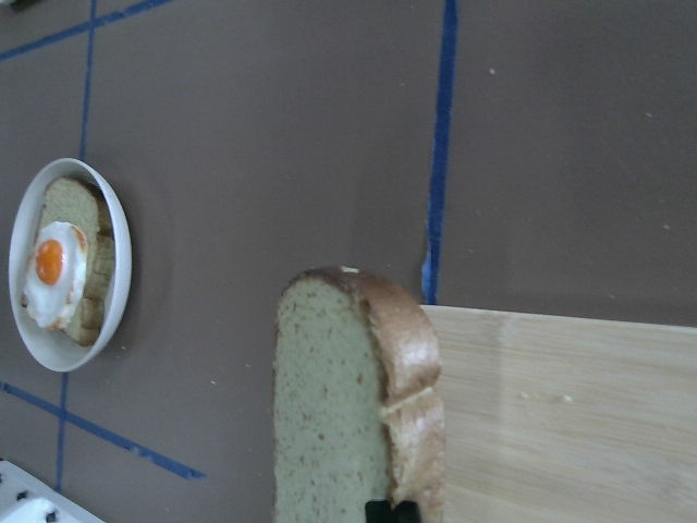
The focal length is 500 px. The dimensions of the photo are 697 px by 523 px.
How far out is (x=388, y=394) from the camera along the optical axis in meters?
0.146

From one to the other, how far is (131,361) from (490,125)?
368mm

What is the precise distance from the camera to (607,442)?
0.220m

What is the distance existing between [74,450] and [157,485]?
13.4 cm

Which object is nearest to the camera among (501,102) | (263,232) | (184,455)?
(501,102)

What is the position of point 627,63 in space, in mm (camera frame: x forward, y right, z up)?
(244, 135, 95)

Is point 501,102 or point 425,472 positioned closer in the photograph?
point 425,472

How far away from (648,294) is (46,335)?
1.715 ft

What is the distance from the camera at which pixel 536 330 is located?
0.247 meters

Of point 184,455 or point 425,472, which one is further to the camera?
point 184,455

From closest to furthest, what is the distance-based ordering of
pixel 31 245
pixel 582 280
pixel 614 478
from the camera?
pixel 614 478
pixel 582 280
pixel 31 245

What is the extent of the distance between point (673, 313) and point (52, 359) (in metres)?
0.515

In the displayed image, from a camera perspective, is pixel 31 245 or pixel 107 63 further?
pixel 31 245

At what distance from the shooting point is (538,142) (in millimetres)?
266

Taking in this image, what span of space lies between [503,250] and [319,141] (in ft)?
0.488

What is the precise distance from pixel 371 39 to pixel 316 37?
4.7 centimetres

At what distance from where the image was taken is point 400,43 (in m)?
0.314

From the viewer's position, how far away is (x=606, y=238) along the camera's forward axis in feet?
0.809

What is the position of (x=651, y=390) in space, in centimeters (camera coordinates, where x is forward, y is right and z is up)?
(21.6, 13.0, -5.6)

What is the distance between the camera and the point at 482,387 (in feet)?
0.851

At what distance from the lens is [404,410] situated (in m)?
0.149

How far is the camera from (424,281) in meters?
0.299

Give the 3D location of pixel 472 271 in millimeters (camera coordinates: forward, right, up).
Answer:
(284, 69, -7)
